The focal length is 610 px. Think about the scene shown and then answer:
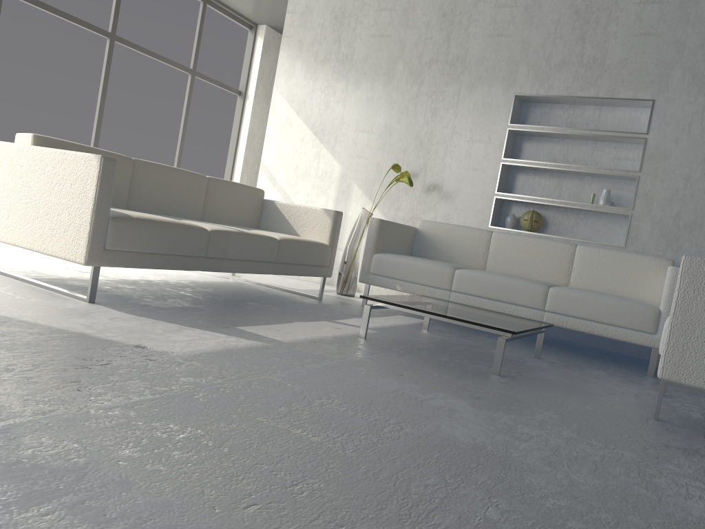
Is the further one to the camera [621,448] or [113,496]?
[621,448]

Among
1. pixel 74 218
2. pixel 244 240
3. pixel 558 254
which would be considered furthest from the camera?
pixel 558 254

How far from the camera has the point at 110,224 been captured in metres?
2.46

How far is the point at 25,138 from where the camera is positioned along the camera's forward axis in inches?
109

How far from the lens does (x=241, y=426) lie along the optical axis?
4.43ft

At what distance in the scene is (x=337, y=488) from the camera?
44.0 inches

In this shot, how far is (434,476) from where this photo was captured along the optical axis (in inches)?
49.5

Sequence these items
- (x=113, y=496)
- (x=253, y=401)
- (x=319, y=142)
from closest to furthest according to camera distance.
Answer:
(x=113, y=496), (x=253, y=401), (x=319, y=142)

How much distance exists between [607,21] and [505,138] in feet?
3.29

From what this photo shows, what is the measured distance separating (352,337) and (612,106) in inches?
110

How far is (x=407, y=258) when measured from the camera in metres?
3.90

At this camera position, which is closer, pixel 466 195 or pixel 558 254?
pixel 558 254

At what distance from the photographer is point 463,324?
8.69ft

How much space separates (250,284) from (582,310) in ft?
6.89

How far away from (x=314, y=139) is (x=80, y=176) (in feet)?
9.96

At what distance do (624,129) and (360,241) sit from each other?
201 cm

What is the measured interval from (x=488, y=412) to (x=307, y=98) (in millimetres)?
4047

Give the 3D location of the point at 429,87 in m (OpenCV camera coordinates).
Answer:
(0.61, -1.39, 4.77)

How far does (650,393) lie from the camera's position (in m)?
2.70

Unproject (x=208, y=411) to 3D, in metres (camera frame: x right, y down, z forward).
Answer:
(-0.33, 0.34, 1.41)

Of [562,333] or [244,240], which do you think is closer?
[244,240]

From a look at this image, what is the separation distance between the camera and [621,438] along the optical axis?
184cm

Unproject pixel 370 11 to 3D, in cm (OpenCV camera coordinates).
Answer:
(15, -210, 506)
